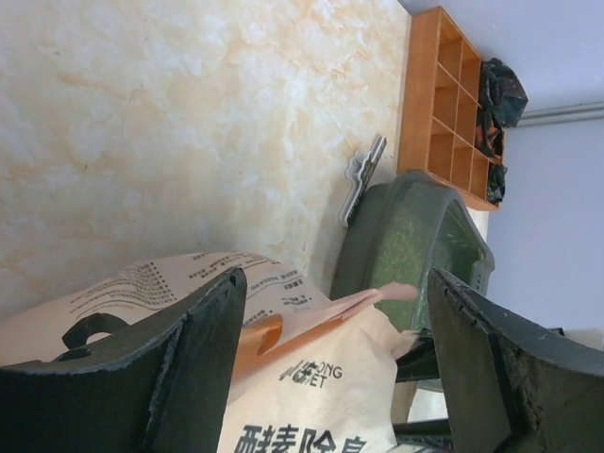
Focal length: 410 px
Point (319, 283) sits 494mm from the camera.
Point (453, 352) lies at roughly 114mm from the camera.
The depth of point (487, 329) is 89mm.
The camera's distance to point (287, 132) comes out to 446mm.
Point (472, 382) is at a depth of 98mm.
From the camera's viewpoint, the closer of point (243, 239) and point (545, 342) is point (545, 342).
